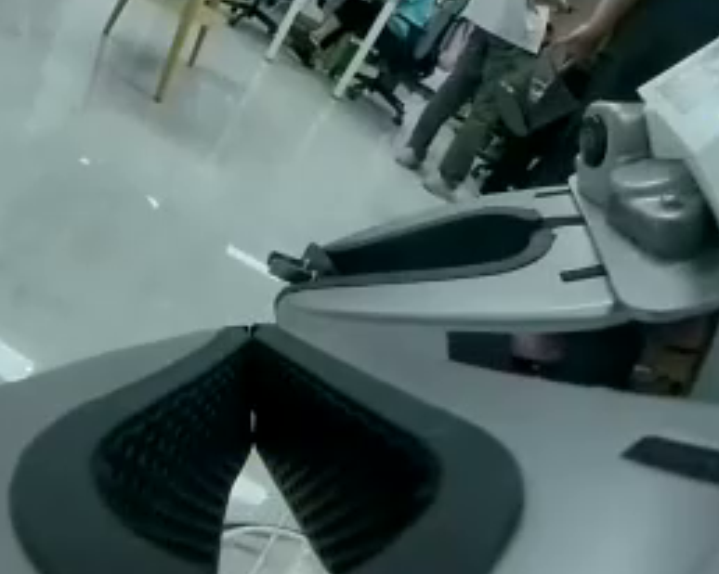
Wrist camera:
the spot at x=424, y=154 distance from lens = 86.4 inches
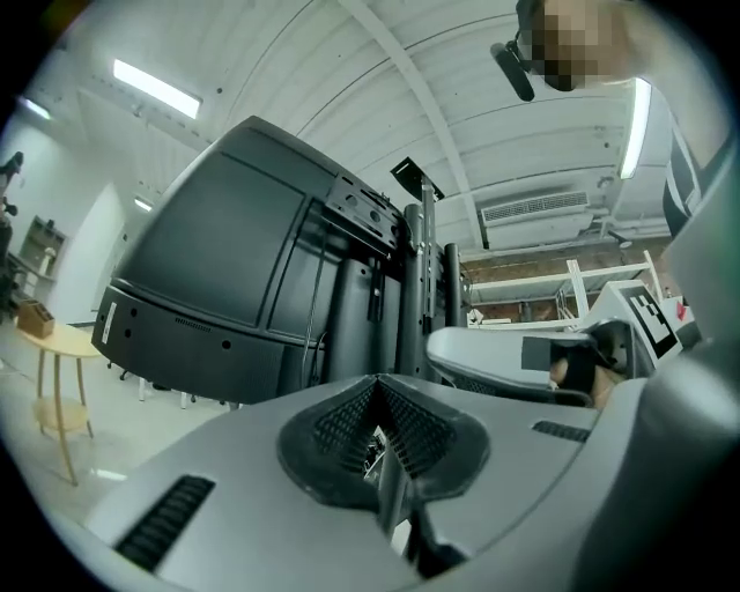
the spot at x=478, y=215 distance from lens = 76.8 inches
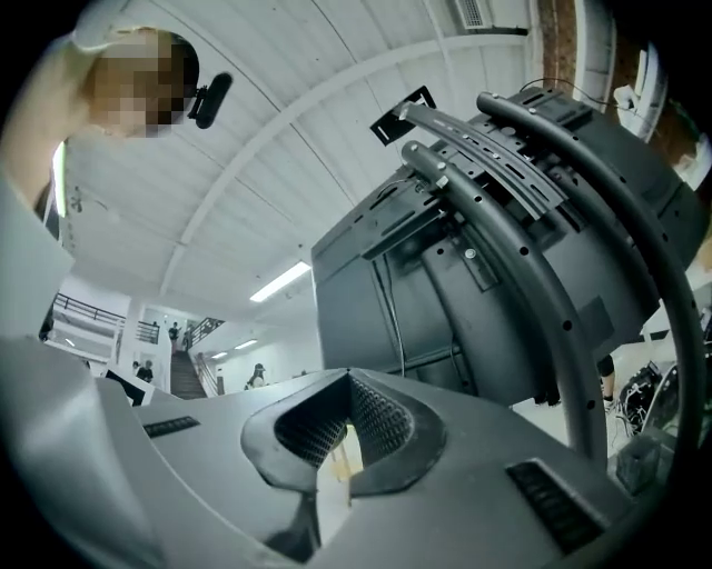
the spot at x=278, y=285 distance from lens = 89.4 inches
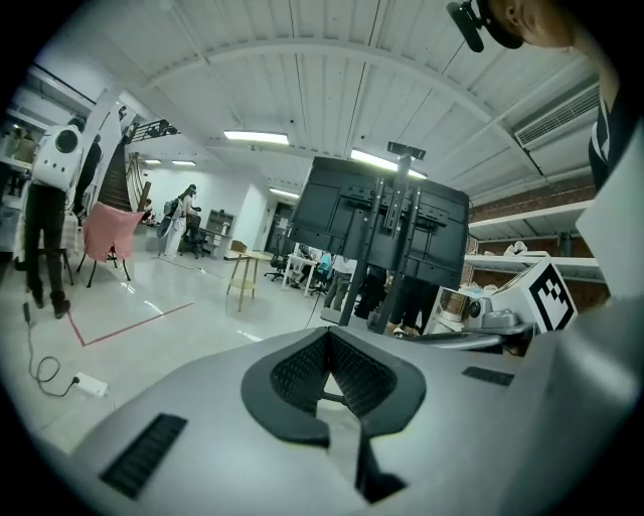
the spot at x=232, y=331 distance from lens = 50.3 inches
